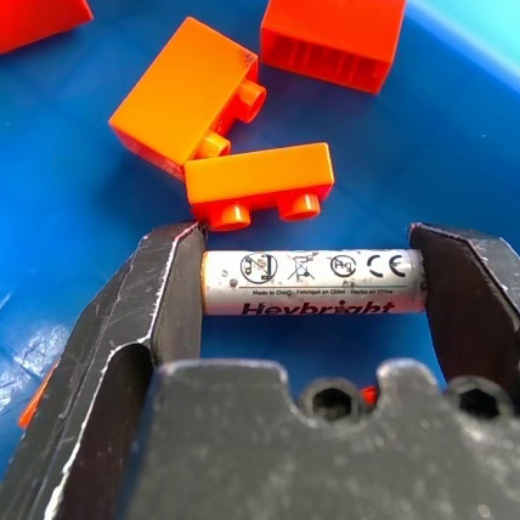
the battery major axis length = 5 centimeters
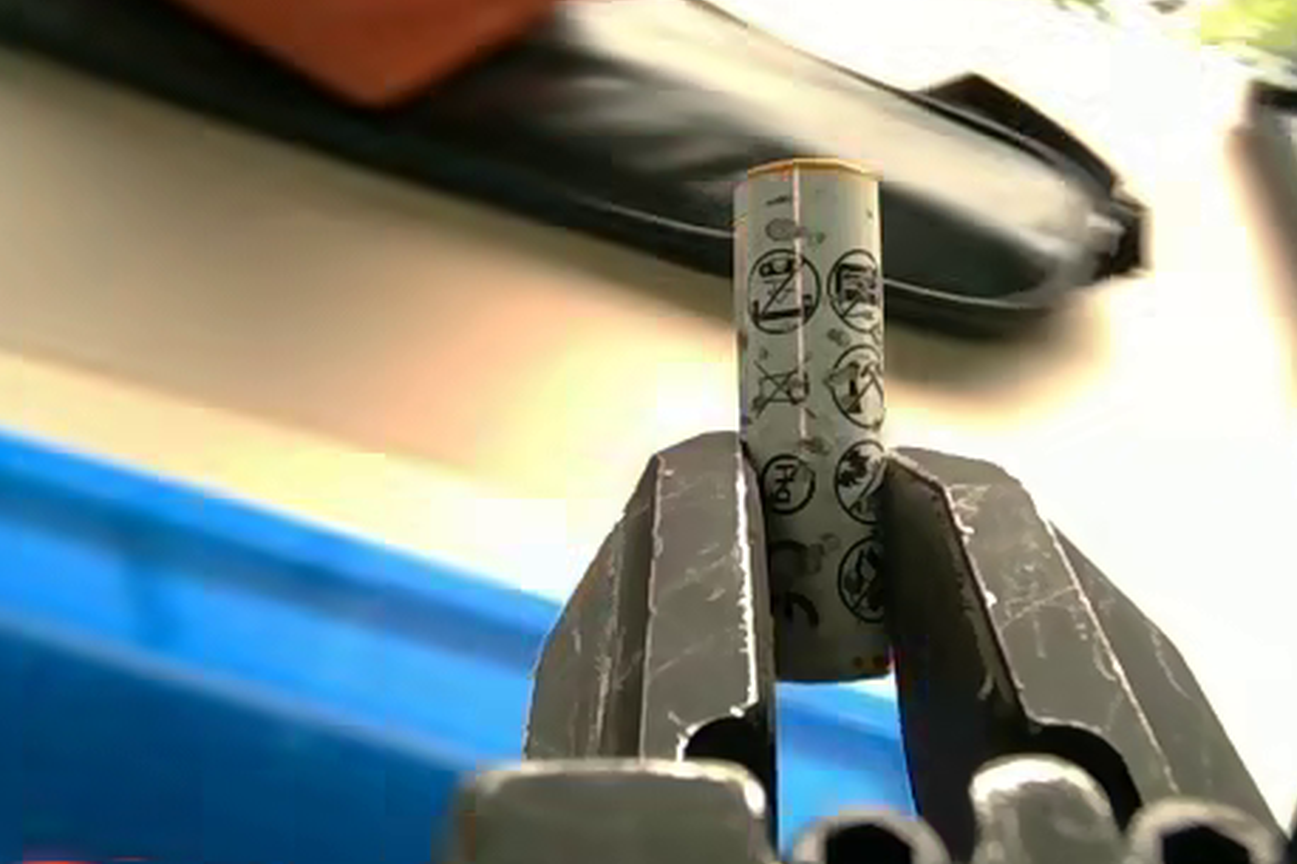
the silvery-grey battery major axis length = 5 centimeters
